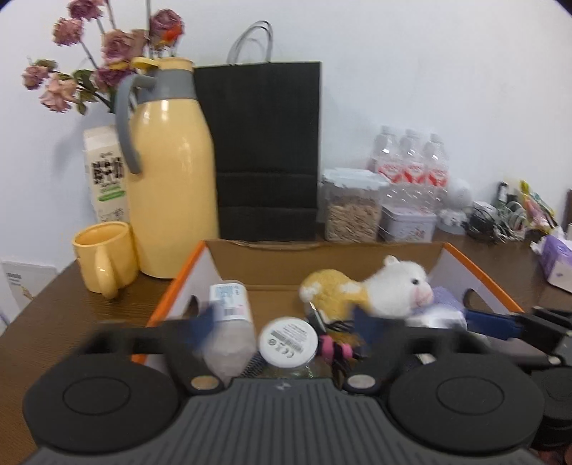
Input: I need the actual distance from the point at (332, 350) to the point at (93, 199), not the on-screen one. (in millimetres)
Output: About 443 mm.
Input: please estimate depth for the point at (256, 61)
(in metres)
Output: It's 0.459 m away.
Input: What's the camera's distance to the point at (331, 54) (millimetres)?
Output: It's about 455 mm away.
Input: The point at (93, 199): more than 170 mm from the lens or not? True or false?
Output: True.
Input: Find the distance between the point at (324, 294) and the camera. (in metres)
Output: Depth: 0.244 m.
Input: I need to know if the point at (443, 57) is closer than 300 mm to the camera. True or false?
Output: False.
